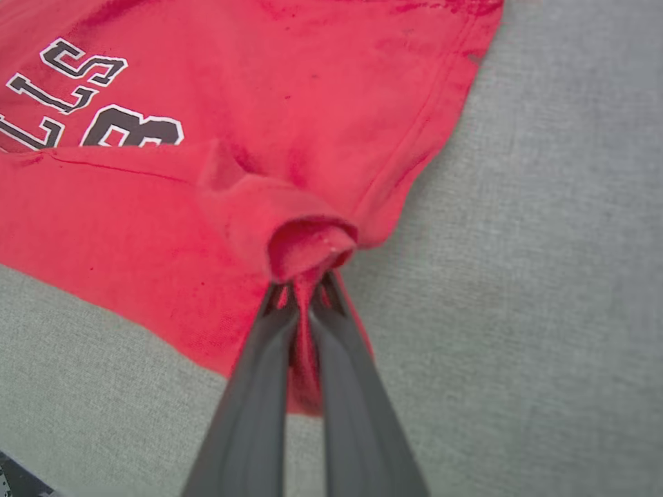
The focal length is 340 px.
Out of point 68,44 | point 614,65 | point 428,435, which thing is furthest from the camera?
point 68,44

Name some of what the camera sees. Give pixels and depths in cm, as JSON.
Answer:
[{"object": "garment", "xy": [273, 104], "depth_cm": 18.6}]

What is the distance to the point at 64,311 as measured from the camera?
18.5 centimetres

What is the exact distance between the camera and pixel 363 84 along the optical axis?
7.09 inches

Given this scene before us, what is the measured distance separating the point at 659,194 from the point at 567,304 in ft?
0.22

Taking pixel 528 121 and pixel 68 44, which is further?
pixel 68 44

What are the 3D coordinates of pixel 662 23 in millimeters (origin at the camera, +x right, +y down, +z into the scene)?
(182, -123, 187)

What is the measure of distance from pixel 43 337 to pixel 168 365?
89mm

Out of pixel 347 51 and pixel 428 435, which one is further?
pixel 347 51

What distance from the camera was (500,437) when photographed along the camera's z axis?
0.479 feet

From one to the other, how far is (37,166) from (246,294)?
0.15 meters

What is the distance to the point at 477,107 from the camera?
0.591 feet

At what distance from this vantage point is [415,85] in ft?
0.59

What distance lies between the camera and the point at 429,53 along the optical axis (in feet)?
0.61

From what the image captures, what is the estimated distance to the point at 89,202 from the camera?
17.4 centimetres

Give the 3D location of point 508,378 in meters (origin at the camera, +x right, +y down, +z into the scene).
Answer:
(0.075, 0.055, 0.150)

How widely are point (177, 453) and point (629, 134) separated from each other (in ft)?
0.90

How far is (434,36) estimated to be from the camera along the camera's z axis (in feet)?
0.62
